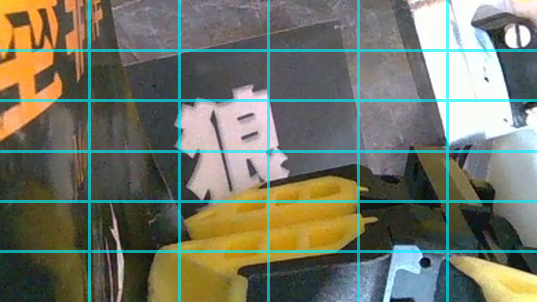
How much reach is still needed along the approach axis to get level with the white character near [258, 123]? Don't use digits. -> one hundred seventeen millimetres
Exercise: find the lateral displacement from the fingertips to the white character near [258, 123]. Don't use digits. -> ten millimetres to the right
